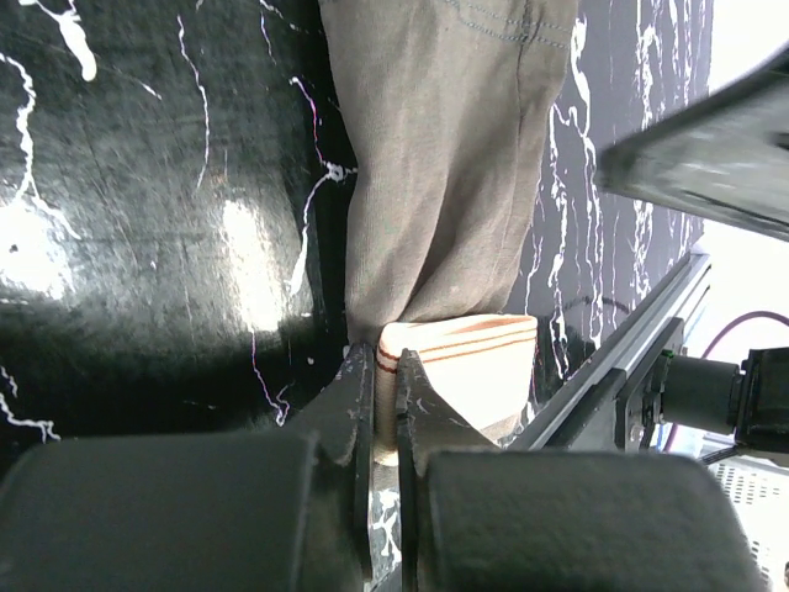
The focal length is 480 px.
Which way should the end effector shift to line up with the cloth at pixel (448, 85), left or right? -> Pretty sure it's right.
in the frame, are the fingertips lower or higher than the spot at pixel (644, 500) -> The fingertips are higher in the frame.
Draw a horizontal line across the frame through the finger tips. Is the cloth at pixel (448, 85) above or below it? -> The cloth at pixel (448, 85) appears above the finger tips in the frame.
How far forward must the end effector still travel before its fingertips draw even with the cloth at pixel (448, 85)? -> 6.5 centimeters more.
